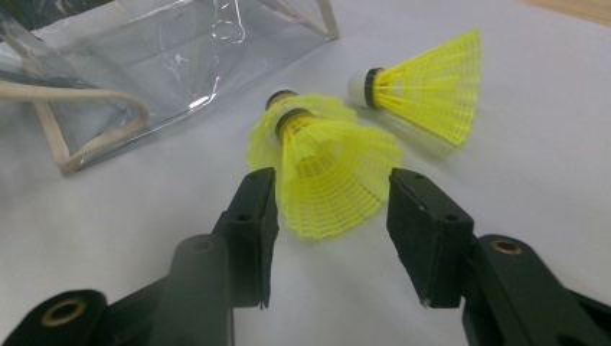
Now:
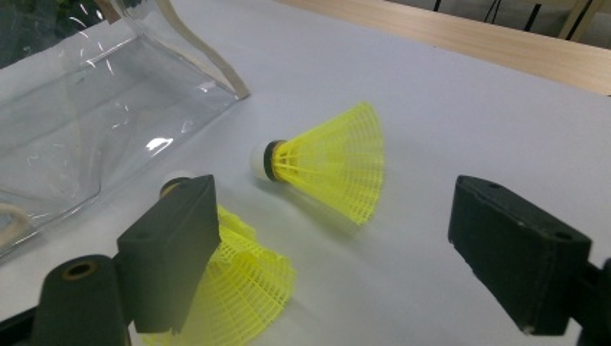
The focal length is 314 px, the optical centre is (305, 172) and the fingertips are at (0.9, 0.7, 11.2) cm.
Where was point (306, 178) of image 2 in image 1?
[404, 102]
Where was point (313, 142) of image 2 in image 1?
[416, 67]
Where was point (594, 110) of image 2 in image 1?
out of view
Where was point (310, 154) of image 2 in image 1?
[412, 79]
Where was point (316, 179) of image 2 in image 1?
[414, 103]
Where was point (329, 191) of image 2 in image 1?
[425, 114]
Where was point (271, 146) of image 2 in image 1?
[371, 72]
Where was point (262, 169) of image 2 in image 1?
[362, 91]
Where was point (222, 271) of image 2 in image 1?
[323, 170]
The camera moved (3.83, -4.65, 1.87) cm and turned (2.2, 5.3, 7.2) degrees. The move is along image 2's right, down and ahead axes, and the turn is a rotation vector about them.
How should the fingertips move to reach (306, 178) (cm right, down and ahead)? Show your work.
In image 1: (404, 102)
Lens distortion: small
With the camera's turn undone = (404, 102) rotated by (-2.2, -5.3, -7.2) degrees = (364, 106)
Parallax in y = 106 - 178 = -72 px
Pixels from centre = 106 - 172 = -66 px
Depth = (focal length * move down - pixels from centre * move ahead) / parallax = (314 * (-4.65) - (-66) * 1.87) / (-72) = (-1460.1 - (-123.42)) / (-72) = -1336.68 / (-72) = 18.6 cm
Right of the camera = (x - centre x) * depth / focal length = (306 - 305) * 18.6 / 314 = 0.1 cm
Down from the camera = (y - centre y) * depth / focal length = (178 - 172) * 18.6 / 314 = 0.4 cm
Offset = (right, down, depth) - fingertips = (0.1, 0.4, 18.6) - (0.9, 0.7, 11.2) = (-0.8, -0.3, 7.4) cm
Is that point where the fingertips would close? no
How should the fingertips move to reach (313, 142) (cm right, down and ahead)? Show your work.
In image 1: (416, 67)
Lens distortion: small
With the camera's turn undone = (416, 67) rotated by (-2.2, -5.3, -7.2) degrees = (371, 72)
Parallax in y = 72 - 142 = -70 px
Pixels from centre = 72 - 172 = -100 px
Depth = (focal length * move down - pixels from centre * move ahead) / parallax = (314 * (-4.65) - (-100) * 1.87) / (-70) = (-1460.1 - (-187)) / (-70) = -1273.1 / (-70) = 18.2 cm
Right of the camera = (x - centre x) * depth / focal length = (313 - 305) * 18.2 / 314 = 0.5 cm
Down from the camera = (y - centre y) * depth / focal length = (142 - 172) * 18.2 / 314 = -1.7 cm
Offset = (right, down, depth) - fingertips = (0.5, -1.7, 18.2) - (0.9, 0.7, 11.2) = (-0.4, -2.4, 7.0) cm
Is that point where the fingertips would close? no
